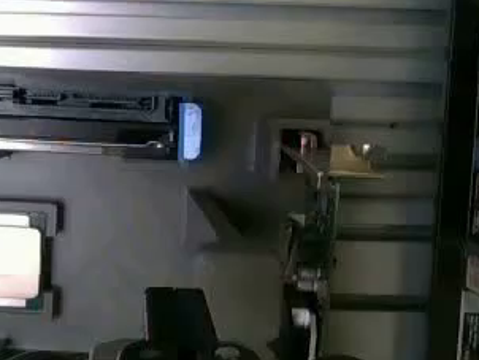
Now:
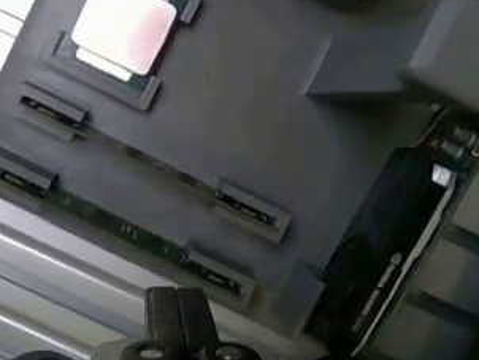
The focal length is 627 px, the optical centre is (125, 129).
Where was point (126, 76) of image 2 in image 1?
[22, 303]
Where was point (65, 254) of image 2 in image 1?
out of view
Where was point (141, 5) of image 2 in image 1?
[8, 241]
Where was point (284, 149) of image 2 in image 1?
hidden
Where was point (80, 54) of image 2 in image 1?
out of view
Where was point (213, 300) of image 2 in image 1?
out of view
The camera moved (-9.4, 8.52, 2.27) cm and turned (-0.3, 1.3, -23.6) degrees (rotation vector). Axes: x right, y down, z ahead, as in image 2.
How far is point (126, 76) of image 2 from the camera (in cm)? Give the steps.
Same point in image 1: (22, 303)
Lens distortion: small
Corrected for the turn = (22, 303) rotated by (0.3, -1.3, 23.6) degrees = (-53, 242)
Disparity in x = -53 - 126 = -179 px
Pixels from centre = -53 - 125 = -178 px
Depth = (focal length · move right - pixels from centre · move ahead) / disparity = (627 · (-9.4) - (-178) · 2.27) / (-179) = (-5893.8 - (-404.06)) / (-179) = -5489.74 / (-179) = 30.7 cm
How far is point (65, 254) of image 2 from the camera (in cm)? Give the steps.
Same point in image 1: out of view, so can't triangulate
Depth by eye ≈ 33.1 cm
